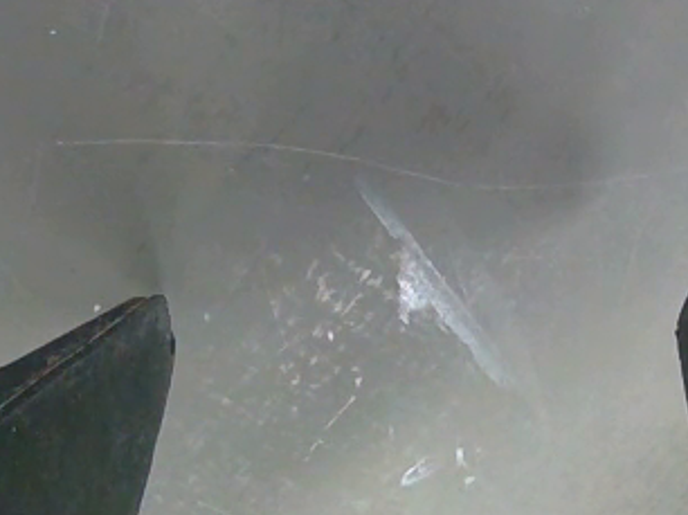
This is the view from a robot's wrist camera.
Which object lies further away from the lens, the spot at <648, 354> or the spot at <73, 221>? -> spot at <648, 354>
Which object lies further away from the lens, the spot at <637, 347> or the spot at <129, 55>? -> spot at <637, 347>
What depth does the camera see the spot at <309, 477> at (centimetres)? No need to be exact. Leave out the unit. -> 18
